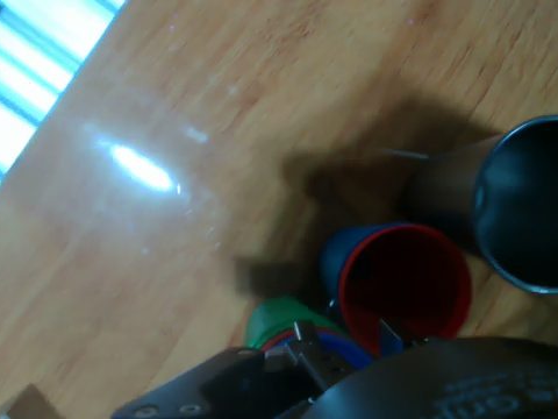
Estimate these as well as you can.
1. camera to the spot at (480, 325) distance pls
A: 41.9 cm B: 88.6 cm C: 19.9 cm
A: 41.9 cm
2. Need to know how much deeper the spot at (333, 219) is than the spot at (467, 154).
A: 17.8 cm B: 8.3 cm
B: 8.3 cm
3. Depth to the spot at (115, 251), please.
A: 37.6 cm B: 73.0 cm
A: 37.6 cm
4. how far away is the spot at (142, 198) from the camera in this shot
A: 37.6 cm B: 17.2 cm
A: 37.6 cm
